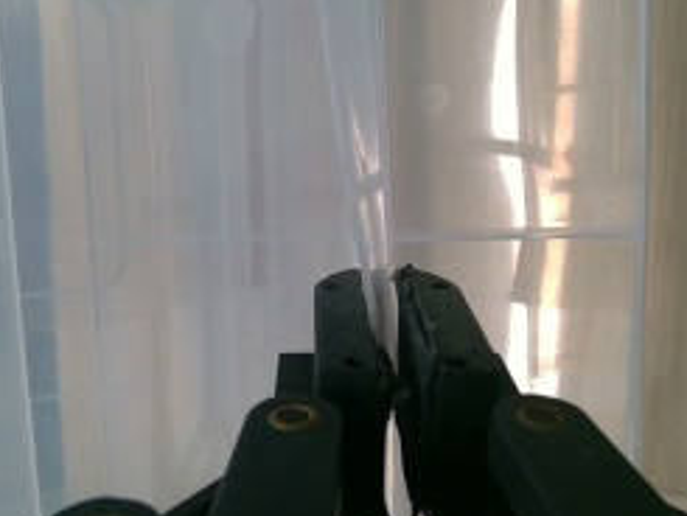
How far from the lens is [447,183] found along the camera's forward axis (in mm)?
297

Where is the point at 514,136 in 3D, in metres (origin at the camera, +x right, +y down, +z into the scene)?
(0.076, -0.055, 0.279)

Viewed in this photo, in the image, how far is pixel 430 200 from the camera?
302 mm

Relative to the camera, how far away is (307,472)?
0.205 feet

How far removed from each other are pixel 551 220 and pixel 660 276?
0.05m

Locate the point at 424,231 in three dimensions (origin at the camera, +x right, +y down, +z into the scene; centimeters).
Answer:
(4.0, -1.3, 30.5)

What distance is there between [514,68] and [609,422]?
0.16 m

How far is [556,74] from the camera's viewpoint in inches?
10.55

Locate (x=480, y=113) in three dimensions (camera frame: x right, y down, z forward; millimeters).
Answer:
(63, -66, 286)

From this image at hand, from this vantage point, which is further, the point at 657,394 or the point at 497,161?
the point at 497,161

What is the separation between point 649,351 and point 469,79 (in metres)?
0.14

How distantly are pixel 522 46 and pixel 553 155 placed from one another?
0.05 meters

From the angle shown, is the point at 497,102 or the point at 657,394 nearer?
the point at 657,394

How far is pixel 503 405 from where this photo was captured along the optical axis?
0.248 feet

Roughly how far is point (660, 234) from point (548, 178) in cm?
5.1

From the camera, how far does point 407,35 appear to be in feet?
0.99

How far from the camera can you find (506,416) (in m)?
0.07

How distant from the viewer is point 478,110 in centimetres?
28.7

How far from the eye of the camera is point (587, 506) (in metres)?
0.06

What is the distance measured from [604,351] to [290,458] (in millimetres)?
234
